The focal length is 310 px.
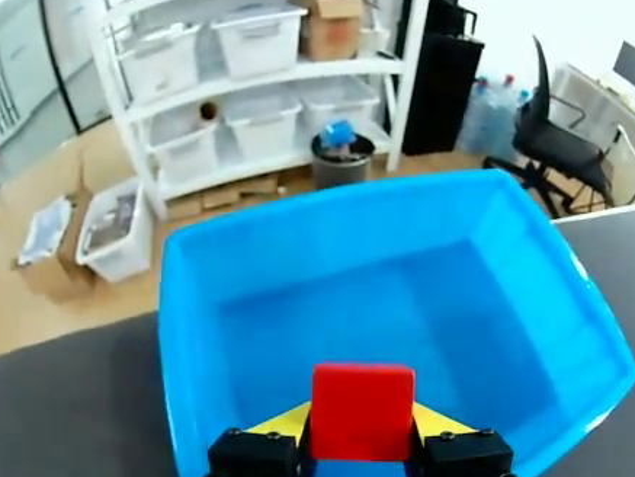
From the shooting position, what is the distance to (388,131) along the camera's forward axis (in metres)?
1.391

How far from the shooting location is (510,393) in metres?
0.152

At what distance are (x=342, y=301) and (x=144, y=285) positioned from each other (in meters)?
1.162

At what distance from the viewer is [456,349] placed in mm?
177

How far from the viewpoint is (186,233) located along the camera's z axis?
0.155 metres

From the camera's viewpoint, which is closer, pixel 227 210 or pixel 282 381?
pixel 282 381

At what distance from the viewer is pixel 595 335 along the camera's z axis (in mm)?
117

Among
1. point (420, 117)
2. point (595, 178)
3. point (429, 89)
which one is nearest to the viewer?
point (595, 178)

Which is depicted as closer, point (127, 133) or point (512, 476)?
point (512, 476)

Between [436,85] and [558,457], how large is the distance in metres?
1.495

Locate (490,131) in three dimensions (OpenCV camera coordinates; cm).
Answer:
(93.2, -64.3, 145.7)

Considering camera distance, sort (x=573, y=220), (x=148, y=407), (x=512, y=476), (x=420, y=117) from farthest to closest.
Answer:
(x=420, y=117) → (x=573, y=220) → (x=148, y=407) → (x=512, y=476)

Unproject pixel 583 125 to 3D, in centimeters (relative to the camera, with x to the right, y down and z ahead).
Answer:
(207.9, -106.1, 168.4)

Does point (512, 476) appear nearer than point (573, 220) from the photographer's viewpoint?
Yes

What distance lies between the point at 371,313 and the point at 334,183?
39.44 inches

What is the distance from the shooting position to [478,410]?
14.8cm

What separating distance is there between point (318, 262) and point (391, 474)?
0.459ft

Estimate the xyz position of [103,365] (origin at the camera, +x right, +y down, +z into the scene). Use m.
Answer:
(-0.169, 0.086, 0.179)

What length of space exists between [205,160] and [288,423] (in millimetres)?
1255

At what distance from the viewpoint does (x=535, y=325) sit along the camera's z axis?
0.170 meters

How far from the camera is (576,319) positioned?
0.437 ft

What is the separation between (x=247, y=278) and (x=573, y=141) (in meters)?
1.417

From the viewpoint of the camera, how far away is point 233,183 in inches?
52.65
